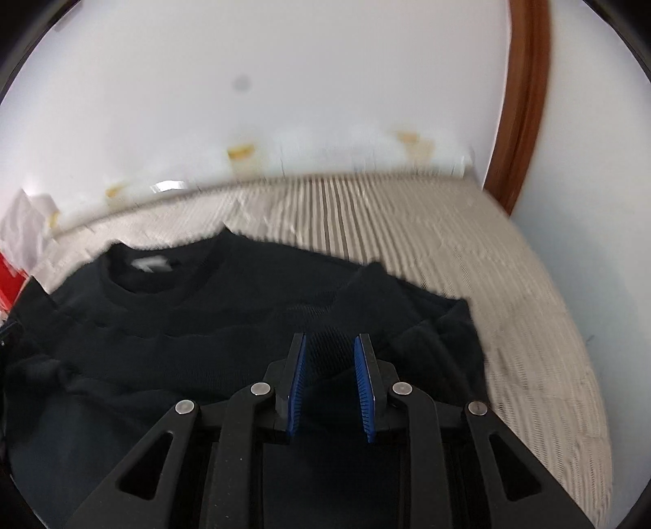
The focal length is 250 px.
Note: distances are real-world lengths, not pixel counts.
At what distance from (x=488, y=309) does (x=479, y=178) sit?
1.181 ft

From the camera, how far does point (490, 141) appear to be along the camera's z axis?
348 millimetres

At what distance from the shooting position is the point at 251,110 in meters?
0.305

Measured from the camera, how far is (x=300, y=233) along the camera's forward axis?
25.3cm

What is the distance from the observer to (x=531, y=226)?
33.9 centimetres

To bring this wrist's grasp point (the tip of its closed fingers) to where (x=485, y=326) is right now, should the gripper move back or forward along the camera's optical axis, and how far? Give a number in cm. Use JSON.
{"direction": "forward", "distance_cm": 4.4}

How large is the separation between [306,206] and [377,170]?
0.417 feet

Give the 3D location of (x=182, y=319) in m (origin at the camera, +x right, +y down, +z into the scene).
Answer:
(-0.105, 0.031, 0.157)

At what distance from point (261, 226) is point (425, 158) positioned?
0.838 feet

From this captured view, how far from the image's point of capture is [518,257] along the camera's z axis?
227 millimetres

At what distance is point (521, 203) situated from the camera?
14.14 inches

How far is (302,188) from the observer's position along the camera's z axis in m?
0.316

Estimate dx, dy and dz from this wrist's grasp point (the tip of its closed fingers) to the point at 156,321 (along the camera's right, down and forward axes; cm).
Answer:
(-13.0, -0.3, 2.4)

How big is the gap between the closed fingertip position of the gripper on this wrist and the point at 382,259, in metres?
0.120

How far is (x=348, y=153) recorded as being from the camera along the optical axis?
1.061 feet

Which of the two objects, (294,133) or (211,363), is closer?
(211,363)

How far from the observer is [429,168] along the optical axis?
1.075 feet

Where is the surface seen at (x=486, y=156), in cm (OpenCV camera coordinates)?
(30.3, -23.0, 37.4)

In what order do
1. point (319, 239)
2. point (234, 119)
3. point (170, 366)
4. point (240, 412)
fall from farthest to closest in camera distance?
point (234, 119)
point (319, 239)
point (170, 366)
point (240, 412)

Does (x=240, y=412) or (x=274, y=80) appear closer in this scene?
(x=240, y=412)

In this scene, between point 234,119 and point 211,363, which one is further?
point 234,119

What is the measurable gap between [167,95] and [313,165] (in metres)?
0.271

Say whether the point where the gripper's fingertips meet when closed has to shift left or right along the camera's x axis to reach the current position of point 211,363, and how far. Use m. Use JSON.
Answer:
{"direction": "left", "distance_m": 0.070}

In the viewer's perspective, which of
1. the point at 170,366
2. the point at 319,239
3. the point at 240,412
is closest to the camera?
the point at 240,412

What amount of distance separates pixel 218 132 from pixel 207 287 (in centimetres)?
28.7

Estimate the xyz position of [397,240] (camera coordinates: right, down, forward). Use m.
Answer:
(0.069, -0.036, 0.244)

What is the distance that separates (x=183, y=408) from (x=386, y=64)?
1.413ft
